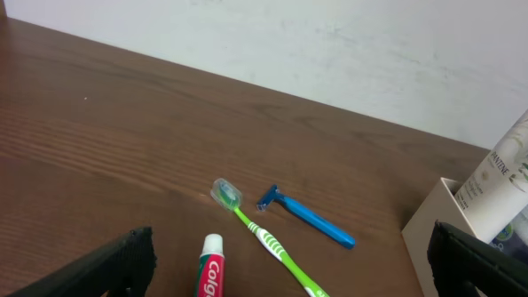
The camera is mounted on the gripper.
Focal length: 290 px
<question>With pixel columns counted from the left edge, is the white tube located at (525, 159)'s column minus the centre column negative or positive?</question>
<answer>positive</answer>
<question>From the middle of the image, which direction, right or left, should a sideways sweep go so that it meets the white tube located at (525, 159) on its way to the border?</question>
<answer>right</answer>
